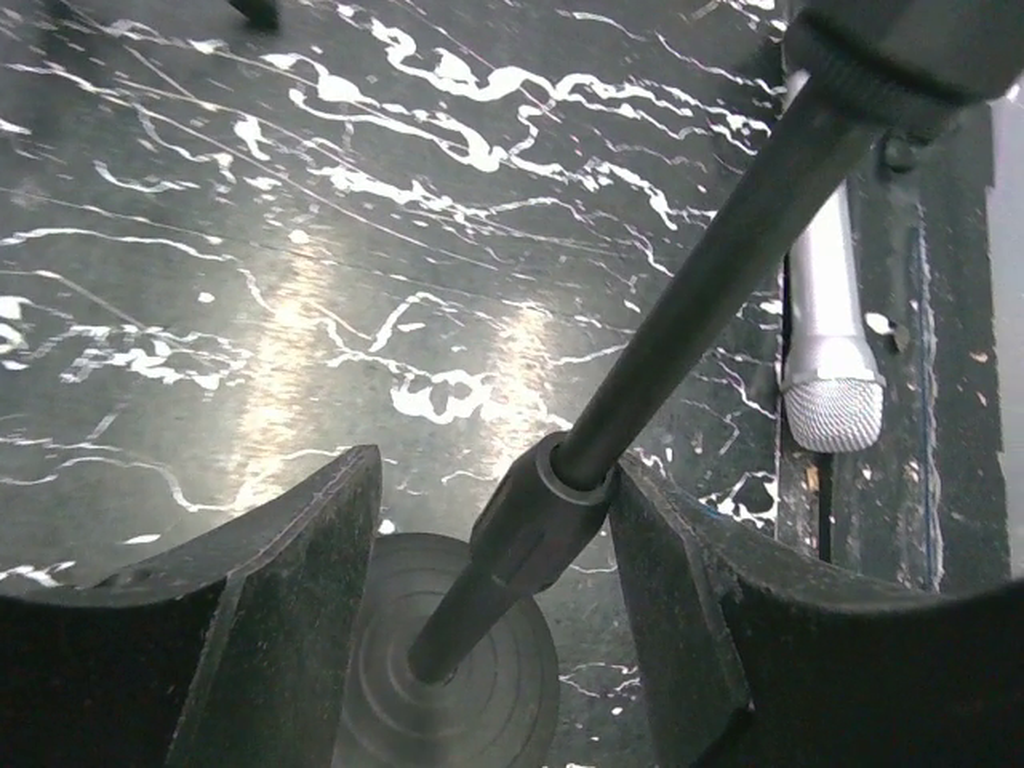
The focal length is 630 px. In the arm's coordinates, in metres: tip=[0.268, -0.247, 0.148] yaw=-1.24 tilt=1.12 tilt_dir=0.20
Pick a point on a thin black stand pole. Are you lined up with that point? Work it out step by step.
Thin black stand pole: pixel (720, 272)
Where the gripper would land if lowered straight down: (492, 465)
Error right in the image: about 0.014 m
Error up in the image: about 0.020 m
Image right, in the arm's axes = (cos(yaw), sin(yaw)) = (cos(-1.24), sin(-1.24)) = (0.325, -0.946)
Image up, in the arm's axes = (-sin(yaw), cos(yaw)) = (0.946, 0.325)
Move = error right * image right + error up * image up = 0.014 * (0.325, -0.946) + 0.020 * (0.946, 0.325) = (0.023, -0.007) m
Goal = tip + move = (0.268, -0.247) + (0.023, -0.007) = (0.291, -0.254) m
Length of the move = sqrt(0.023^2 + (-0.007)^2) = 0.024 m
Lined up (within 0.02 m)? 0.024 >= 0.02, so no
